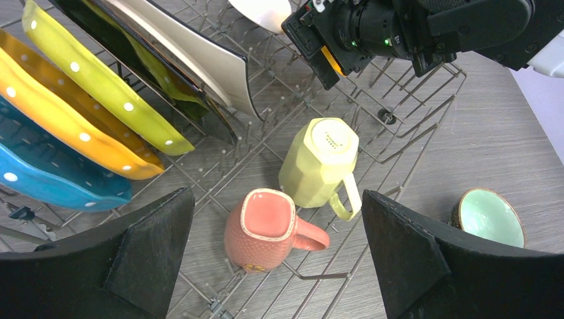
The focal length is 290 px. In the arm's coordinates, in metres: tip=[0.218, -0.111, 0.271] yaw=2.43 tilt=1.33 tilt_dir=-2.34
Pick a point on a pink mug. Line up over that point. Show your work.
Pink mug: pixel (263, 229)
Going straight down, the gripper lands at: (241, 238)
Offset right in the picture: about 0.018 m
Offset up in the picture: about 0.007 m
Picture right, in the arm's axes = (cos(yaw), sin(yaw)) = (cos(2.43), sin(2.43)) = (-0.757, 0.653)
Picture up, in the arm's axes = (-sin(yaw), cos(yaw)) = (-0.653, -0.757)
Move = offset right * picture right + offset up * picture up = 0.018 * (-0.757, 0.653) + 0.007 * (-0.653, -0.757) = (-0.018, 0.006) m
Target = tip + move = (0.218, -0.111) + (-0.018, 0.006) = (0.200, -0.105) m
Distance to move = sqrt((-0.018)^2 + 0.006^2) = 0.019 m
Lined up before moving (within 0.02 m)? 0.019 < 0.02, so yes
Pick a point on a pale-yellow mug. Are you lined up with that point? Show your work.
Pale-yellow mug: pixel (319, 159)
Going straight down, the gripper lands at: (241, 238)
Offset right in the picture: about 0.073 m
Offset up in the picture: about 0.081 m
Picture right, in the arm's axes = (cos(yaw), sin(yaw)) = (cos(2.43), sin(2.43)) = (-0.757, 0.653)
Picture up, in the arm's axes = (-sin(yaw), cos(yaw)) = (-0.653, -0.757)
Move = offset right * picture right + offset up * picture up = 0.073 * (-0.757, 0.653) + 0.081 * (-0.653, -0.757) = (-0.108, -0.014) m
Target = tip + move = (0.218, -0.111) + (-0.108, -0.014) = (0.110, -0.125) m
Distance to move = sqrt((-0.108)^2 + (-0.014)^2) = 0.109 m
Lined up (within 0.02 m)? 0.109 >= 0.02, so no
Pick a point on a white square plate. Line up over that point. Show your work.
White square plate: pixel (193, 53)
Going straight down, the gripper lands at: (241, 238)
Offset right in the picture: about -0.060 m
Offset up in the picture: about 0.137 m
Picture right, in the arm's axes = (cos(yaw), sin(yaw)) = (cos(2.43), sin(2.43)) = (-0.757, 0.653)
Picture up, in the arm's axes = (-sin(yaw), cos(yaw)) = (-0.653, -0.757)
Move = offset right * picture right + offset up * picture up = -0.060 * (-0.757, 0.653) + 0.137 * (-0.653, -0.757) = (-0.044, -0.143) m
Target = tip + move = (0.218, -0.111) + (-0.044, -0.143) = (0.174, -0.254) m
Distance to move = sqrt((-0.044)^2 + (-0.143)^2) = 0.150 m
Lined up before moving (within 0.02 m)? 0.150 >= 0.02, so no
